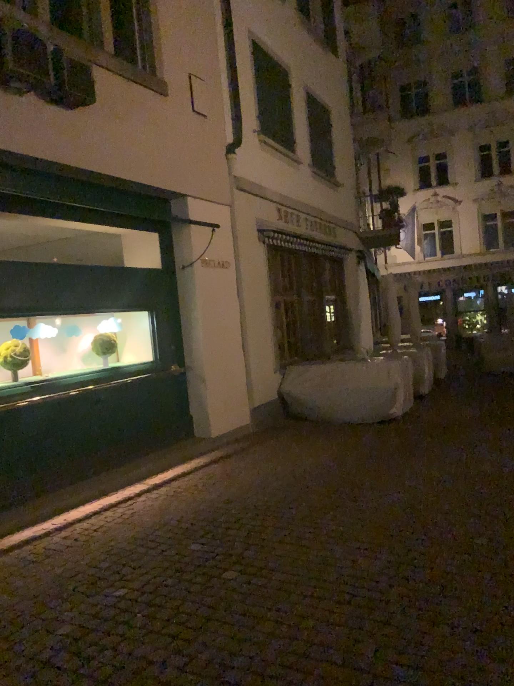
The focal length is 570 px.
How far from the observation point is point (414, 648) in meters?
2.73

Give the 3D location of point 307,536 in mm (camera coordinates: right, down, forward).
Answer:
(380, 1463, 4180)

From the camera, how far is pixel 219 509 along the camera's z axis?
4.85 m

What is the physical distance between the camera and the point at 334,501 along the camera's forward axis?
4945mm

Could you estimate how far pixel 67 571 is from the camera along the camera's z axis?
149 inches

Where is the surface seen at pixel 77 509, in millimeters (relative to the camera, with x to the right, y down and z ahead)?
(-1528, 1488, 4906)

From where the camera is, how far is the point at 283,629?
2939mm

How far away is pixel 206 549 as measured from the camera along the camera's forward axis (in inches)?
158

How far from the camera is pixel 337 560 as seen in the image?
3738 millimetres

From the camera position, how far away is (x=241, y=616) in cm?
309

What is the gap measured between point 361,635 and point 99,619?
1426 mm

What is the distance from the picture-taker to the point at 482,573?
3.48 m

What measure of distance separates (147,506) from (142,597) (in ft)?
5.33

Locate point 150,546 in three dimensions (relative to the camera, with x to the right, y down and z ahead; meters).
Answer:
(-0.76, 1.52, 4.12)
